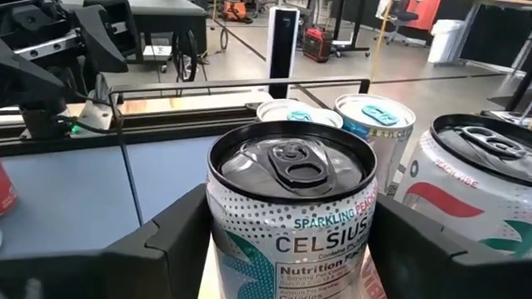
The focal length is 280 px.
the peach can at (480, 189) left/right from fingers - right by 6.5 cm
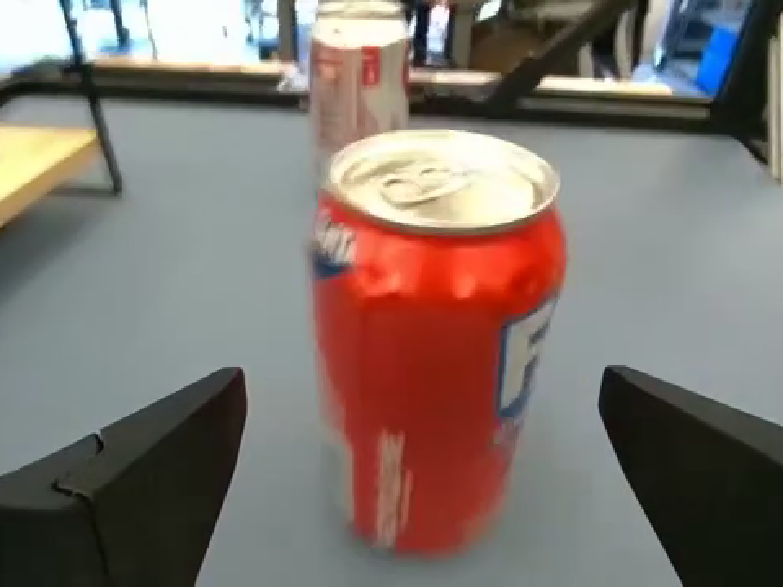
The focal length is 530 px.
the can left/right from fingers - right by 0.3 cm
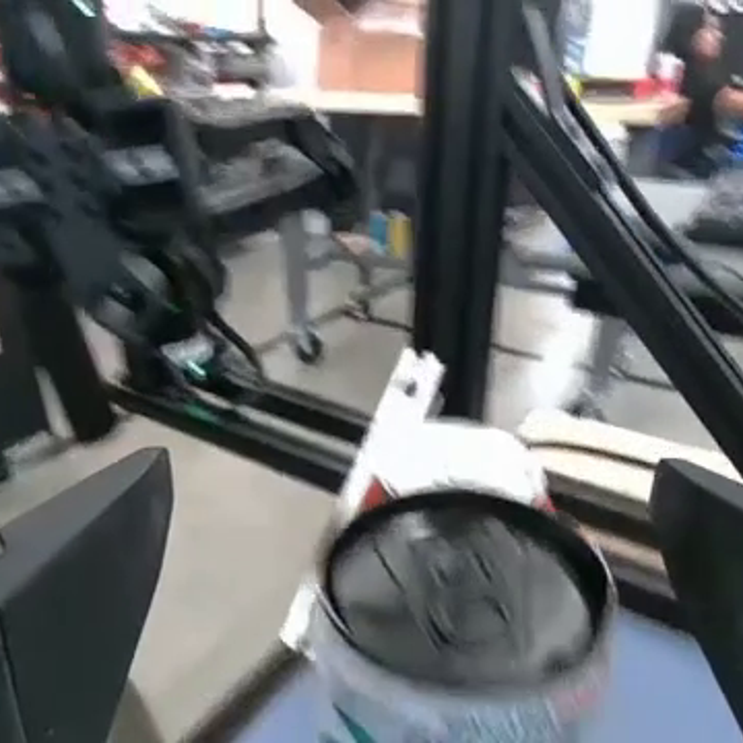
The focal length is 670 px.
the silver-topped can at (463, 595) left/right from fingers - right by 0.9 cm
